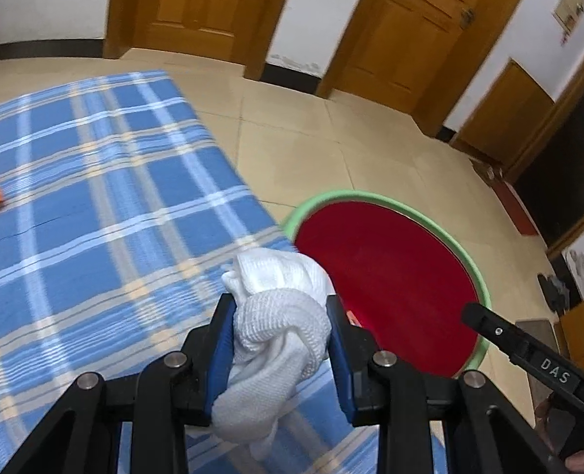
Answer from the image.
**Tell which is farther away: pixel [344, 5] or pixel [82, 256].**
Pixel [344, 5]

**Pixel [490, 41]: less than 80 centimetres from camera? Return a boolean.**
False

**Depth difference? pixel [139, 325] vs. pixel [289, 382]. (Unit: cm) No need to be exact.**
7 centimetres

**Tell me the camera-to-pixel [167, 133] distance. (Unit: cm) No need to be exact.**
26 centimetres

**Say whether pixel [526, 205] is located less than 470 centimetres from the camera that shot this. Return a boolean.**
True

